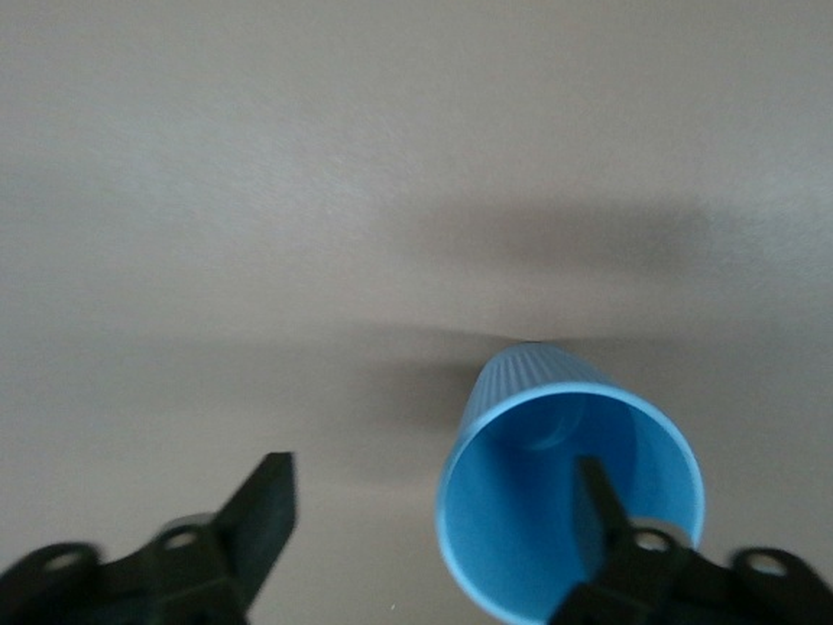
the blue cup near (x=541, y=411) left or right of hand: right
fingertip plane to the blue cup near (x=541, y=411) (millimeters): 102
